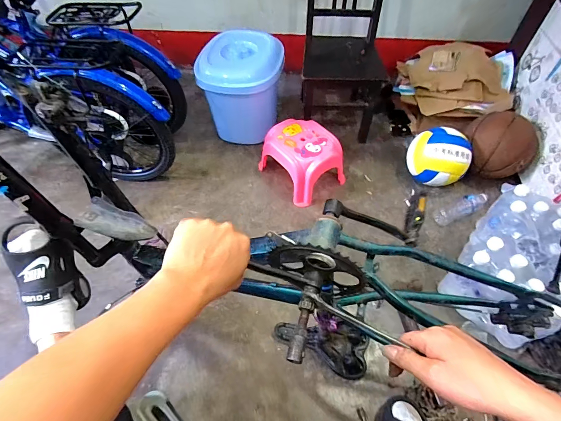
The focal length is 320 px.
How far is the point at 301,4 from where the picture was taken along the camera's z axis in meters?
1.37

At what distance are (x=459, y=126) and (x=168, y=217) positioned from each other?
113.8 cm

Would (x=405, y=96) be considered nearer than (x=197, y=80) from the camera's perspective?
No

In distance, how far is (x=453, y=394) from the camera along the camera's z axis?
31.2 cm

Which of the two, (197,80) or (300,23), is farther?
(300,23)

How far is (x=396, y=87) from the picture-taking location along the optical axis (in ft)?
4.39

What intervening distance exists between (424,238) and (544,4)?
3.044 ft

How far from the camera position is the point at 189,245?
1.167 ft

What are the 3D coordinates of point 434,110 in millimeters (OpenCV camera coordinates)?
(593, -383, 1217)

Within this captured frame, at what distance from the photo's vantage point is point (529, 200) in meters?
0.90

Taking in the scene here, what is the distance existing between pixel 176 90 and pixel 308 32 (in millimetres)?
549

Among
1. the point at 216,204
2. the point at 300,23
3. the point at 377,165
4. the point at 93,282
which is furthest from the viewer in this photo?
the point at 300,23

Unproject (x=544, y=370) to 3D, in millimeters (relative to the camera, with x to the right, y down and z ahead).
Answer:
(686, 414, 823)

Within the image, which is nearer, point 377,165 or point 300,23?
point 377,165

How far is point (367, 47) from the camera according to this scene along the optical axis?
1.20m

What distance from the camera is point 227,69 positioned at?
44.75 inches

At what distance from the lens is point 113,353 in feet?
0.79

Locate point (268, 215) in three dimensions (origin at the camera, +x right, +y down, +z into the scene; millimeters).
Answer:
(-41, 18, 1113)

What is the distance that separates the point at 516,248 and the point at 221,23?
4.761 feet

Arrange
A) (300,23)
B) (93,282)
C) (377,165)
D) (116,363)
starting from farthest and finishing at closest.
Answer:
1. (300,23)
2. (377,165)
3. (93,282)
4. (116,363)

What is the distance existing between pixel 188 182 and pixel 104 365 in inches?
40.44

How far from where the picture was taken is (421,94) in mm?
1242
